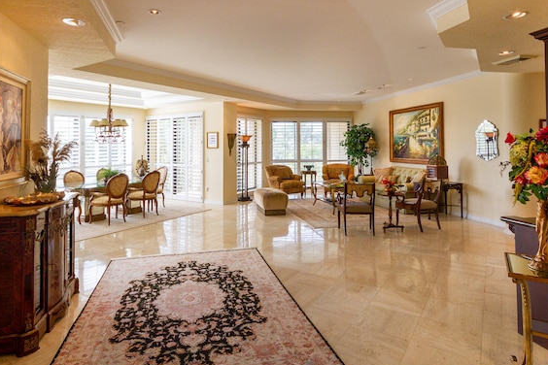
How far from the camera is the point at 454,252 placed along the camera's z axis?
466cm

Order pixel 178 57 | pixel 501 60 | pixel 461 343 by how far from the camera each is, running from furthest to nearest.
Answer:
pixel 178 57 > pixel 501 60 > pixel 461 343

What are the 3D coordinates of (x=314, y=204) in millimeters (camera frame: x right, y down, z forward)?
(1071, 575, 8906)

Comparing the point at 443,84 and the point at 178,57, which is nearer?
the point at 178,57

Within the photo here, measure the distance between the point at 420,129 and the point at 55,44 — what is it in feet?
24.6

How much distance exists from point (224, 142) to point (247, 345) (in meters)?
7.01

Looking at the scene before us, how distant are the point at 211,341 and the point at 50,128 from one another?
8.12m

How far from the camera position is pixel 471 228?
6.09 m

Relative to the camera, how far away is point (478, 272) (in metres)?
3.91

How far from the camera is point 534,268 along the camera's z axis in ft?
6.20

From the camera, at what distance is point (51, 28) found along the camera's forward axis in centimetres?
314

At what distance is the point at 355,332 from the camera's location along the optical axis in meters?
2.65

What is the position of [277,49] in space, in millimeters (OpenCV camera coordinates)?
(53, -2006, 5012)

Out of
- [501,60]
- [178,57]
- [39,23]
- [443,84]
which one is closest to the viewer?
[39,23]

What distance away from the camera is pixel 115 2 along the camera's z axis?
340 cm

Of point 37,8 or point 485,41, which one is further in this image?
point 485,41

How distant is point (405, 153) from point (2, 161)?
8.20m

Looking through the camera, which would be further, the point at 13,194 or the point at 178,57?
the point at 178,57

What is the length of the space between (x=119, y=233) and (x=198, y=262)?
2382mm

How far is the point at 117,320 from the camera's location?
2.88m

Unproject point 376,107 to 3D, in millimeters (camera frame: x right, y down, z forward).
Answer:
(3070, -2255, 9961)

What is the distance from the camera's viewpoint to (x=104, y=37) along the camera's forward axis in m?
3.61

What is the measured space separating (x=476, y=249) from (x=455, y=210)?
2772 mm
